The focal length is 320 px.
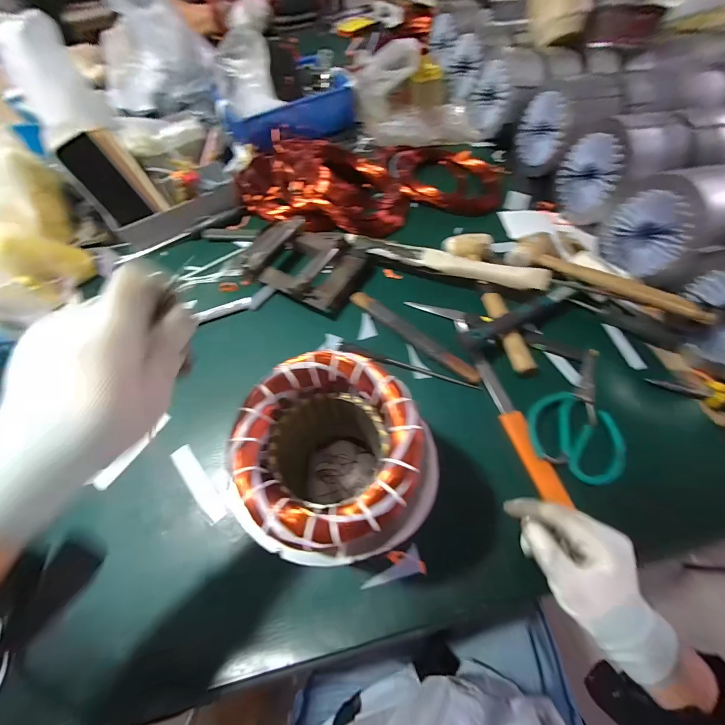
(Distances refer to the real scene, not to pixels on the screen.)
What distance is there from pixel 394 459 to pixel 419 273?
0.404 metres

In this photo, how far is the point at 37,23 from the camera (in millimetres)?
462

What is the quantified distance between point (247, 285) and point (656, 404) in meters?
0.672

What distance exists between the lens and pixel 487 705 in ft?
0.982

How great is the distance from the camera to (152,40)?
69.9 cm

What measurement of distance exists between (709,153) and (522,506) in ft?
2.150

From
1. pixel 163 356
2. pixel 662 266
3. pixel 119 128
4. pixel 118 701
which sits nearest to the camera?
pixel 163 356

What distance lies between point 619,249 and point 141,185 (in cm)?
82.6

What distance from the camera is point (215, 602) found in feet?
1.158

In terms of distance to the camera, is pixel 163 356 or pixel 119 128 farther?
pixel 119 128

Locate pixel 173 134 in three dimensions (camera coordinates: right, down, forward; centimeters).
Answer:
(-34.4, -41.5, 57.2)

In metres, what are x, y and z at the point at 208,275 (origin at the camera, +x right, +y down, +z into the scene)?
(-0.275, -0.155, 0.564)

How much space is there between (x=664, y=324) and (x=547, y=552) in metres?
0.403

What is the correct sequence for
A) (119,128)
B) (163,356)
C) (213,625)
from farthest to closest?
(119,128) → (213,625) → (163,356)

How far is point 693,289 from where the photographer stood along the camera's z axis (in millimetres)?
414

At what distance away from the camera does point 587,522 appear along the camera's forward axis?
0.906 feet

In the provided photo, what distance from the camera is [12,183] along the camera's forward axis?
49.3 cm

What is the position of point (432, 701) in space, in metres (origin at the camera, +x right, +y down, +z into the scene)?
(0.064, 0.314, 0.292)

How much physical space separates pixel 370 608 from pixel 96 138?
2.523 ft

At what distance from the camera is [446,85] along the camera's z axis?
2.584 feet

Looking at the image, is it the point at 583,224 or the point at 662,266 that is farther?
the point at 583,224

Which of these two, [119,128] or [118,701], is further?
[119,128]

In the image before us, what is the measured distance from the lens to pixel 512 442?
386mm
